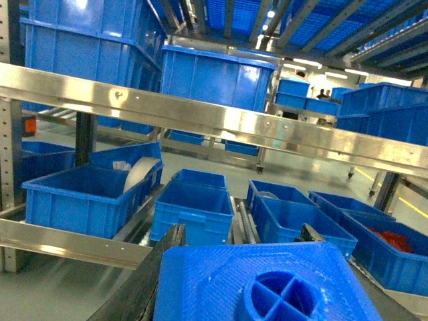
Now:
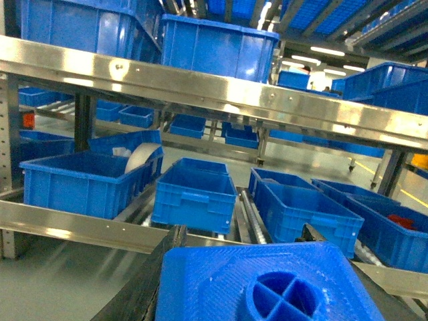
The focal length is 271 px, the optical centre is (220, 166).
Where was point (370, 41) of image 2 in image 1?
[368, 59]
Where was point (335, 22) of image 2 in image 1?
[333, 40]
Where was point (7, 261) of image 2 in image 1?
[8, 275]
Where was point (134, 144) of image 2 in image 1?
[134, 158]
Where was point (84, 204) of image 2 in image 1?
[84, 224]
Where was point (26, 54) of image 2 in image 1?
[29, 82]
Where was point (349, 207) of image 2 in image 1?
[344, 225]
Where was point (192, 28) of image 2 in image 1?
[190, 57]
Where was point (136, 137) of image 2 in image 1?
[136, 151]
